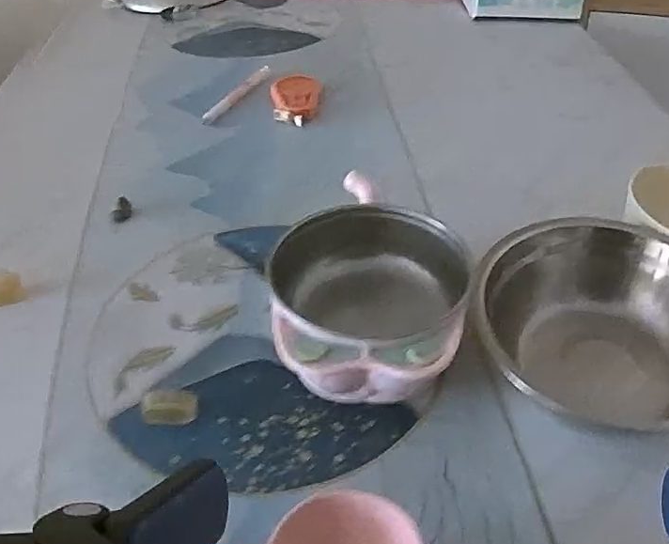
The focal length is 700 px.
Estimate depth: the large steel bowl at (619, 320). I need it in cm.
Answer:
48.1
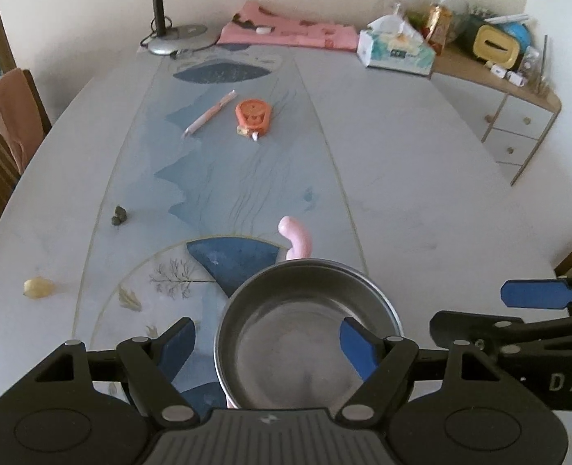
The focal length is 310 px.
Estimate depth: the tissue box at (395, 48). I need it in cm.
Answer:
55.3
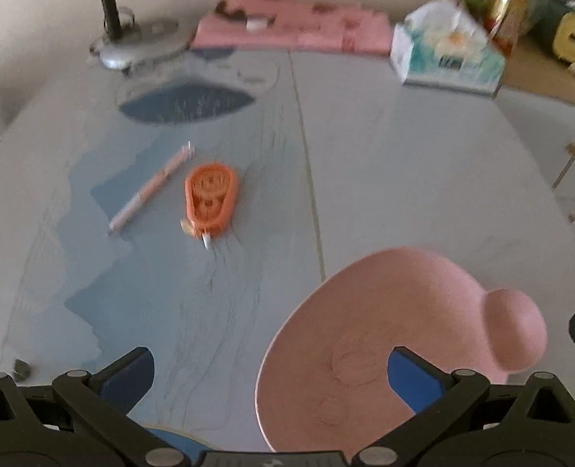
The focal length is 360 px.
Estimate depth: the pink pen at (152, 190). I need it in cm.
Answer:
35.0
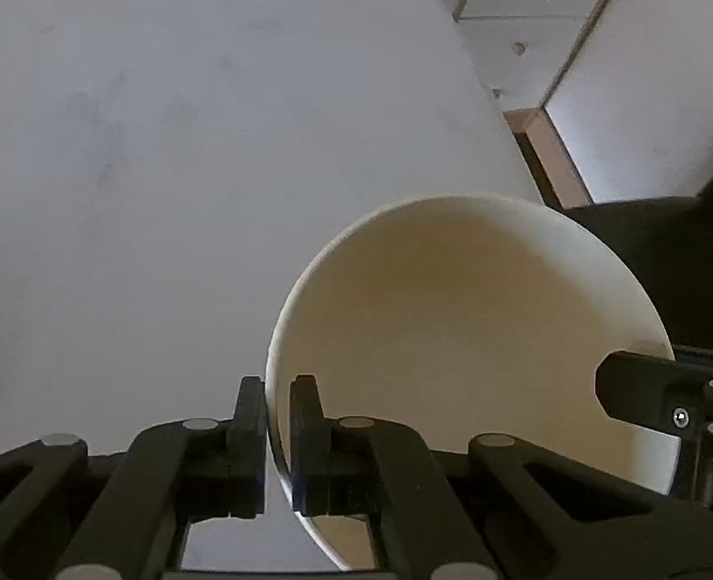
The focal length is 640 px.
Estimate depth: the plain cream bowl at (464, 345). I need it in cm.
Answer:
18.9
